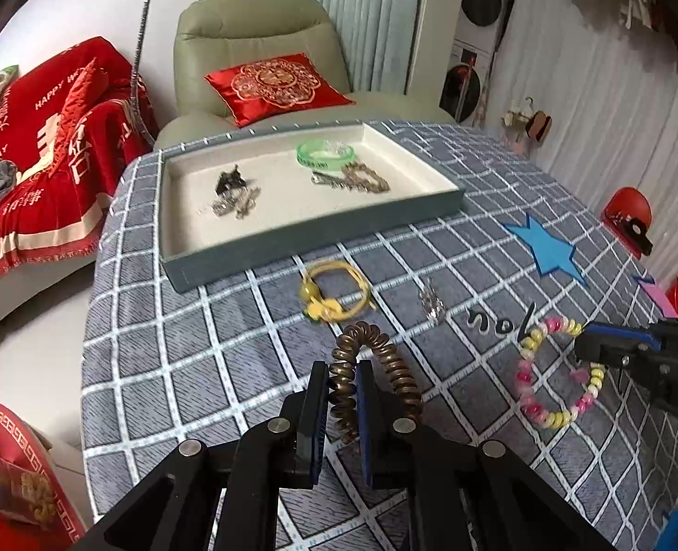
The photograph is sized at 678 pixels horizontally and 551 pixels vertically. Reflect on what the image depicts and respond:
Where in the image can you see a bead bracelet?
(366, 176)

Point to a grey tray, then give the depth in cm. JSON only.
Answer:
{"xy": [293, 249], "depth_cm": 22.4}

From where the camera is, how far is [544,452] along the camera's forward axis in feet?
0.42

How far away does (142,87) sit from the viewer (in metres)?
0.91

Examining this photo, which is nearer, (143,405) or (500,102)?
(143,405)

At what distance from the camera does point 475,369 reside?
6.74 inches

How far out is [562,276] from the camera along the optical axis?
25.1 cm

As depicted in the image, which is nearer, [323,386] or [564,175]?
[323,386]

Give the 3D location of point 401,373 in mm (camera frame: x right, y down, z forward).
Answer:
(28, 43, 121)

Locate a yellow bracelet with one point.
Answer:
(335, 291)

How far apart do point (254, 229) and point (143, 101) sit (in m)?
1.30

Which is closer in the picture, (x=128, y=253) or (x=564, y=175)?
(x=128, y=253)

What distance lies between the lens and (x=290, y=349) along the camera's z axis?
0.17m

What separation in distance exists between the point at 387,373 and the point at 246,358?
9.0 centimetres

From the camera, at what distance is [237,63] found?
875 mm

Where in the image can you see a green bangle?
[324,153]

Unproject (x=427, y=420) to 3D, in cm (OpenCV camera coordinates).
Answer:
(5.1, 8.4, 14.7)

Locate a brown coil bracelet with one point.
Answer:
(389, 357)

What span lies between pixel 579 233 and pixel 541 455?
0.36 meters

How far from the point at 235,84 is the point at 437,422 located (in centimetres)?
106.9

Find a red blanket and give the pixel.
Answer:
(36, 172)

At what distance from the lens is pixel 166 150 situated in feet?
1.25

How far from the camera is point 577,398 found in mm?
153
